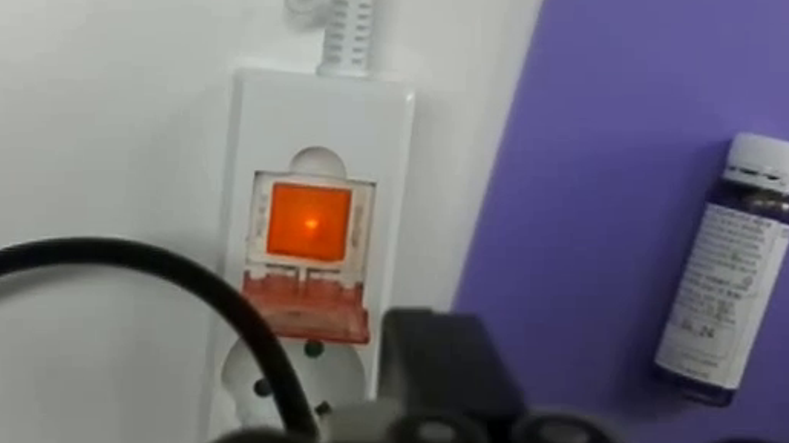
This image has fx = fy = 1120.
> To shift the view from the bottle at 743,235 toward the orange switch, should the camera pan left or right?
Left.
> Is the list [the bottle at 743,235, the orange switch] already sorted by image x from smallest to largest, with x growing rightward?
No.
